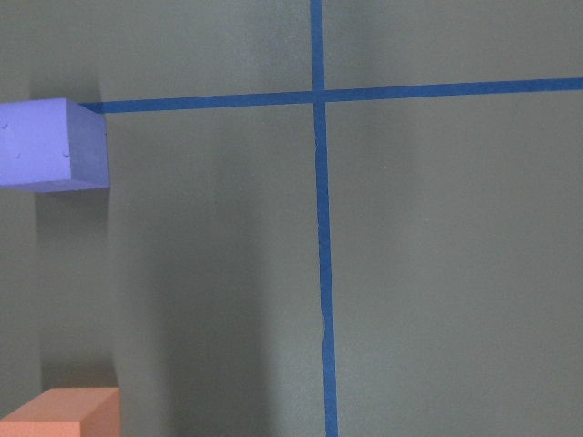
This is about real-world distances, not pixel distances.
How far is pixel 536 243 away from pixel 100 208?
14.63 inches

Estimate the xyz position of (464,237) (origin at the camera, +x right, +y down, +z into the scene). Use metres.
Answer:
(0.145, 0.017, 0.354)

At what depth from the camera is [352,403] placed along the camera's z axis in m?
0.355

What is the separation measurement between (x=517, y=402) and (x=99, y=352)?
1.172 feet

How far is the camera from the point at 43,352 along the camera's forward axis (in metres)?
0.362

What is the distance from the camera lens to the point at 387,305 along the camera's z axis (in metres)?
0.355

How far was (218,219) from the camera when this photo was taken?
360 mm

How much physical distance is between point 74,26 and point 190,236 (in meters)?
0.210

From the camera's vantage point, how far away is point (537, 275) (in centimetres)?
35.2

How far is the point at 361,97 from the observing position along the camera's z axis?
0.358 m

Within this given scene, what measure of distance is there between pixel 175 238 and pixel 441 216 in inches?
8.94

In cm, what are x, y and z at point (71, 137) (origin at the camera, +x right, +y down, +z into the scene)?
(-16.1, -5.8, 30.7)

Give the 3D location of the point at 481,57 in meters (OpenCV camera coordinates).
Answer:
(0.161, -0.135, 0.356)

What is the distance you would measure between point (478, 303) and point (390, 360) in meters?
0.088

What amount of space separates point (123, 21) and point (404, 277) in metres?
0.327

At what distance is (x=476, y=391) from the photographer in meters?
0.352

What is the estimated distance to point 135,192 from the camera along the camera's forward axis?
1.188 feet

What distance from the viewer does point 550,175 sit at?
1.158 feet
